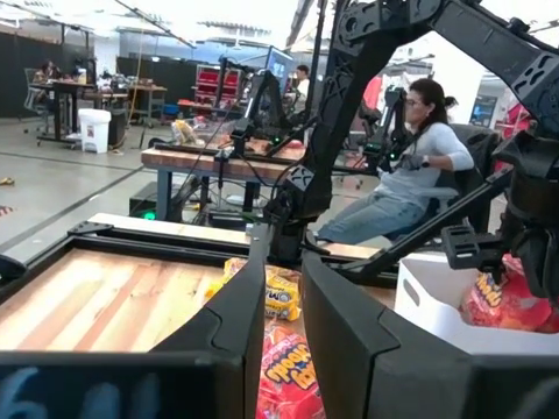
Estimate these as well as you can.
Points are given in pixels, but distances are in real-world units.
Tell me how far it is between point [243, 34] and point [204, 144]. 348.5 centimetres
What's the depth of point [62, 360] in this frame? 3.3 centimetres
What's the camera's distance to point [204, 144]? 185.1 centimetres
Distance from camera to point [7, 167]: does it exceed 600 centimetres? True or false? false
